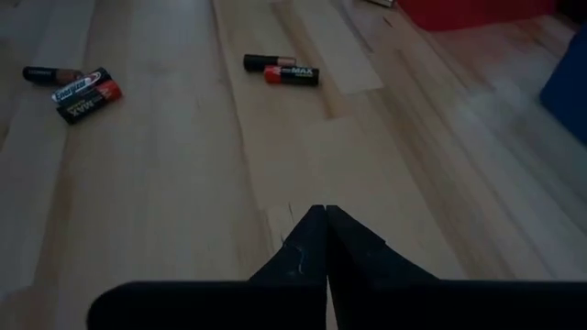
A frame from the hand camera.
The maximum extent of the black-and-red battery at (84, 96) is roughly 5 cm.
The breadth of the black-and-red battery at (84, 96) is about 3 cm.
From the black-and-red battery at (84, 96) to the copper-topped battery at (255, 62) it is 15 cm.
